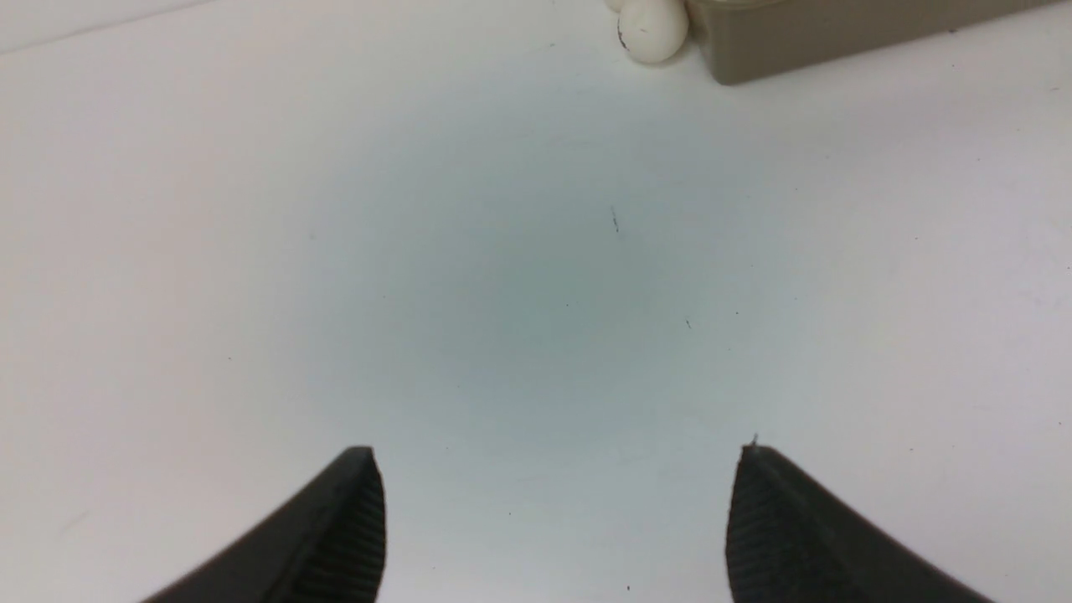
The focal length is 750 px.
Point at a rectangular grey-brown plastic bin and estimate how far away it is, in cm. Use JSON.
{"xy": [805, 42], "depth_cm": 39.5}
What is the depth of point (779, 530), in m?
0.097
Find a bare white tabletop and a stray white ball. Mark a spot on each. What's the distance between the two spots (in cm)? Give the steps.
Bare white tabletop: pixel (519, 276), depth ~ 38.5 cm
Stray white ball: pixel (653, 29), depth ~ 41.4 cm
Offset in the image plane ~ 15.4 cm
Depth offset = 41.4 - 38.5 = 2.9 cm
Distance = sqrt(offset in the image plane**2 + depth offset**2) = sqrt(15.4**2 + 2.9**2) = 15.7 cm
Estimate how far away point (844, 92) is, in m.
0.418
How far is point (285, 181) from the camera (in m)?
0.432
